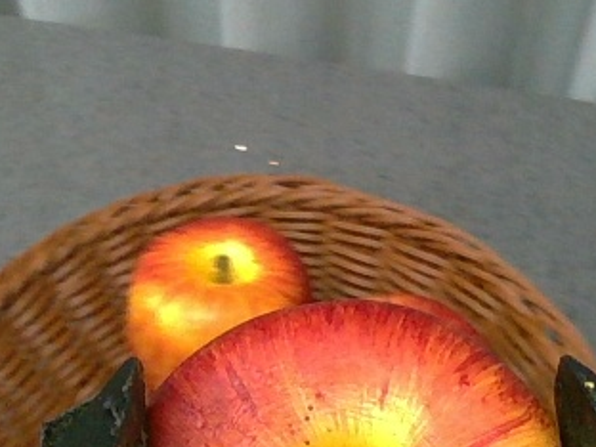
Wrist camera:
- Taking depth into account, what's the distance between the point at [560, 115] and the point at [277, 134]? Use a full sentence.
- The Euclidean distance from the point at [560, 115] to the point at [277, 134] measures 0.186m.
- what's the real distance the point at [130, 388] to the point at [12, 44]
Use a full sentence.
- The distance separating the point at [130, 388] and the point at [12, 44] is roughly 0.543m.
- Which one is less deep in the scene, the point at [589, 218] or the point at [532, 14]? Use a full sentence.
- Comparing how far the point at [589, 218] and the point at [532, 14] are from the camera, the nearer is the point at [589, 218].
